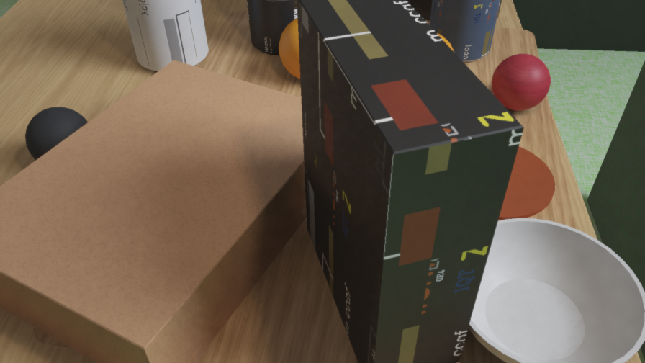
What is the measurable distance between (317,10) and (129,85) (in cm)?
38.1

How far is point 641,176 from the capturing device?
3.661 ft

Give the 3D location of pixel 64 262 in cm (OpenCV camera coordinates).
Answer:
(-16.7, 5.2, 37.4)

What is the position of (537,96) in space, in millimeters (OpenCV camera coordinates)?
(210, -83, 564)

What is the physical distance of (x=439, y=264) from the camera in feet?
0.96

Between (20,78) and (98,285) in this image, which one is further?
(20,78)

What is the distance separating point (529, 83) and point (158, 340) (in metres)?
0.41

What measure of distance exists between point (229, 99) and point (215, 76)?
41mm

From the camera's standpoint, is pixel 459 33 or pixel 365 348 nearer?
pixel 365 348

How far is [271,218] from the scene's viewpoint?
16.68 inches

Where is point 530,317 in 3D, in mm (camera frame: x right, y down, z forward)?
(147, 96, 407)

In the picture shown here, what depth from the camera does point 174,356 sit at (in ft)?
1.18

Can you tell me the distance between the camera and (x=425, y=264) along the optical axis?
290 mm

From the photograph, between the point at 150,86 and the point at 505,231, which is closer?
the point at 505,231

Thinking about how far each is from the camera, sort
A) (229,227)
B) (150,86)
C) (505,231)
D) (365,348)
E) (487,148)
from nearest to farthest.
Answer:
(487,148) → (365,348) → (229,227) → (505,231) → (150,86)

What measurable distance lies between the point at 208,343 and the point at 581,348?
252 mm

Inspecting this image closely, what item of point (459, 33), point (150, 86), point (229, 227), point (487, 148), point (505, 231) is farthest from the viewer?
point (459, 33)

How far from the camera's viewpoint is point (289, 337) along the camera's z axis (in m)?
0.40

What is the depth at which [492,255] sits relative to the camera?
16.97 inches

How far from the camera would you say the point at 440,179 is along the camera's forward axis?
0.25 meters

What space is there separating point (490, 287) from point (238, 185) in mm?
200

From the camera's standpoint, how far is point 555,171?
527 mm

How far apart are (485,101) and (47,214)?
311mm
